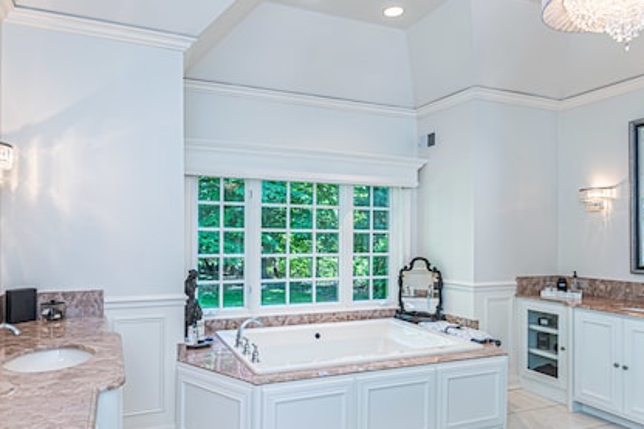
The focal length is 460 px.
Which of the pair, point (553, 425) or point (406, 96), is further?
point (406, 96)

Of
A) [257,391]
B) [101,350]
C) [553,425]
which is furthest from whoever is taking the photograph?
[553,425]

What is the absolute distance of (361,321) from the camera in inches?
176

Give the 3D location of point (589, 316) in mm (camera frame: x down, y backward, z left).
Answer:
(860, -3966, -2216)

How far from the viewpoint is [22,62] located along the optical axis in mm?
2882

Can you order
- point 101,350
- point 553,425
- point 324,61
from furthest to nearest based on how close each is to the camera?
1. point 324,61
2. point 553,425
3. point 101,350

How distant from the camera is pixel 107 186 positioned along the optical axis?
3081 mm

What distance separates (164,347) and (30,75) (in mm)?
2034

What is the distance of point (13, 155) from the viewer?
2.68 metres

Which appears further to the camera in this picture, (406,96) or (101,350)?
(406,96)

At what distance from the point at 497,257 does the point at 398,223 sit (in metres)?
1.03

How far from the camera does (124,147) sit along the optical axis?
3136mm

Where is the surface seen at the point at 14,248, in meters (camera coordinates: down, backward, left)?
(0.22, -2.82, 1.97)

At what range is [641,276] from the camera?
166 inches

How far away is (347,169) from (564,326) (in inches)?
94.7

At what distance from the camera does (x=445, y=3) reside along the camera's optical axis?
159 inches

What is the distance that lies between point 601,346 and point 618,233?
115 cm

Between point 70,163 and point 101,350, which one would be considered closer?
point 101,350

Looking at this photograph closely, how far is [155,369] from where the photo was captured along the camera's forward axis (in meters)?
3.18

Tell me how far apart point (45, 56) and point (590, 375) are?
15.6 ft

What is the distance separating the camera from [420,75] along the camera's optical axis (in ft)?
15.5

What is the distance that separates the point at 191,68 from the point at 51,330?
7.92 ft

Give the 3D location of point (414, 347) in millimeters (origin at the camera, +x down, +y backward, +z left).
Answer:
(1186, -4102, -805)
